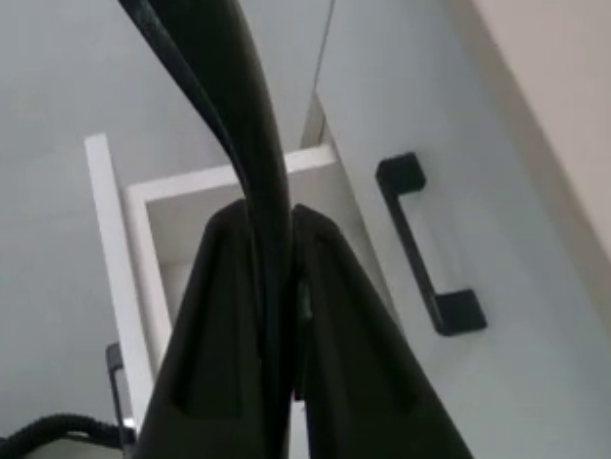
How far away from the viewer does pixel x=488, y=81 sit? 9.7 in
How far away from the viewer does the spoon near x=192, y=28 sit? 3.8 in
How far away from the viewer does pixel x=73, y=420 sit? 27.8 in
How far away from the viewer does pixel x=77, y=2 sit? 46.4 in
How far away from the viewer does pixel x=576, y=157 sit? 8.7 in
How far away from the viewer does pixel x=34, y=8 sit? 46.2 in
